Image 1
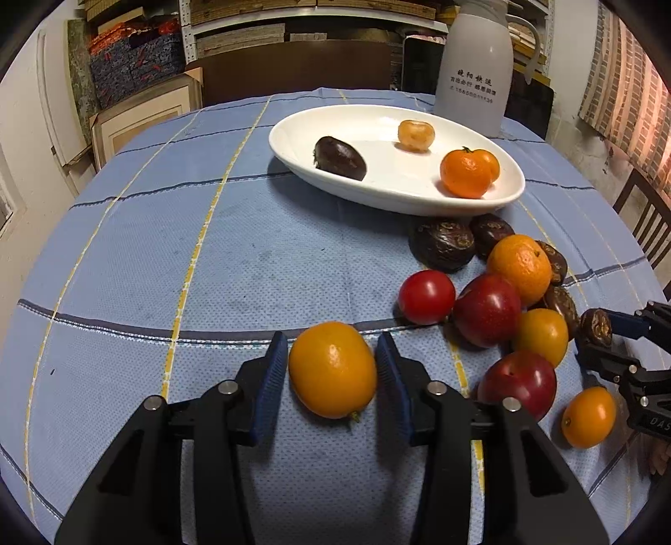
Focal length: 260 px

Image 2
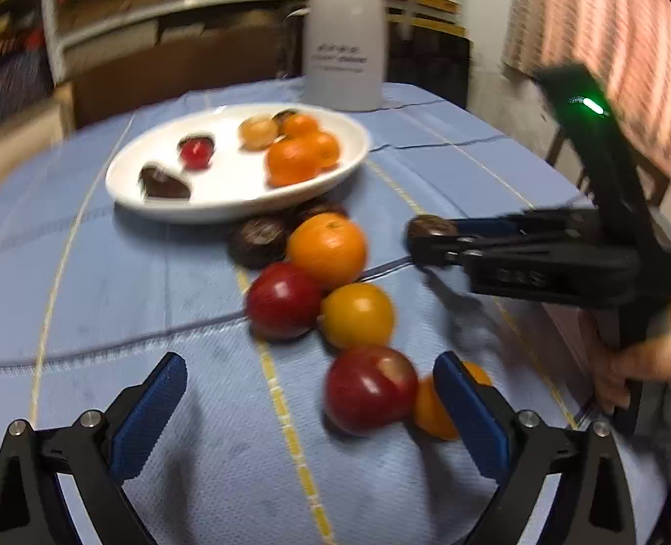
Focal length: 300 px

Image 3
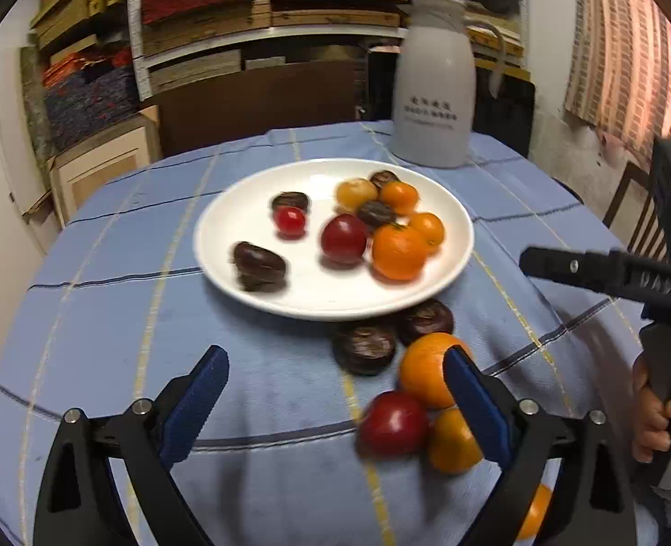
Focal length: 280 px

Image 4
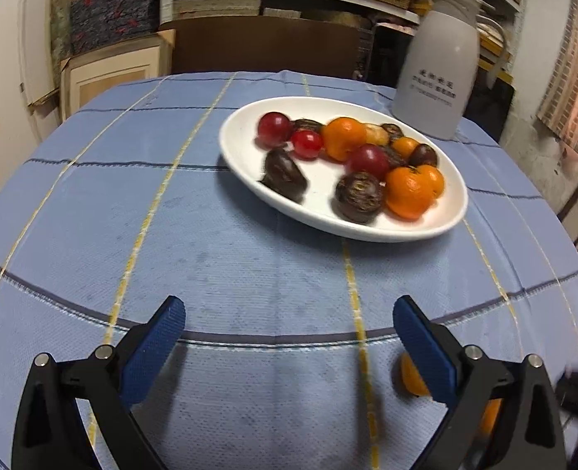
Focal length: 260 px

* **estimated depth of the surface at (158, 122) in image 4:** 30.4 cm
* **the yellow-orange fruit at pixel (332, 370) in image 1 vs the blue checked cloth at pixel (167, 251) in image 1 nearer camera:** The yellow-orange fruit
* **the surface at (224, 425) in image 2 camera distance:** 12.2 cm
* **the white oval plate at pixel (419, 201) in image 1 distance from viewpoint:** 14.2 cm
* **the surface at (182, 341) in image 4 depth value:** 13.0 cm
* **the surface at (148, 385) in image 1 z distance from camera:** 10.8 cm
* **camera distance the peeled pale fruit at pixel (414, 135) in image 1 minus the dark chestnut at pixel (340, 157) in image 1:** 7.3 cm
